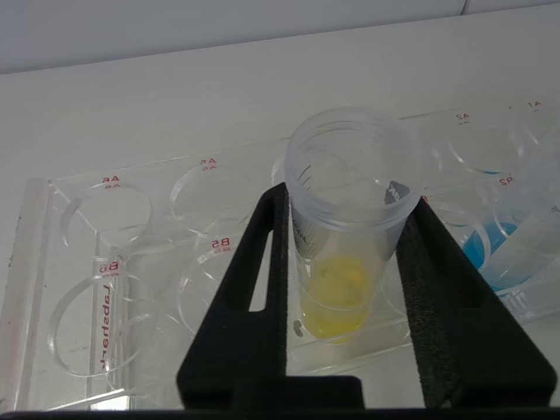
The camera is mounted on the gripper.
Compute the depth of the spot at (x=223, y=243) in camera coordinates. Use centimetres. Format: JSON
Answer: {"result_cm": 20.9}
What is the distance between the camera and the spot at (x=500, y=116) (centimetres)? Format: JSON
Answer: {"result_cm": 25.7}
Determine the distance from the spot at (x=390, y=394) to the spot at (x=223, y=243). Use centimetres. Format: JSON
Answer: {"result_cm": 11.2}
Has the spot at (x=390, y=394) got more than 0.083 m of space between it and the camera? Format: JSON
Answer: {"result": true}
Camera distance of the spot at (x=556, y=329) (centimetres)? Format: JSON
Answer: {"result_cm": 17.8}
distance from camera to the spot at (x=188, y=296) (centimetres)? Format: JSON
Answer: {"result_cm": 19.3}
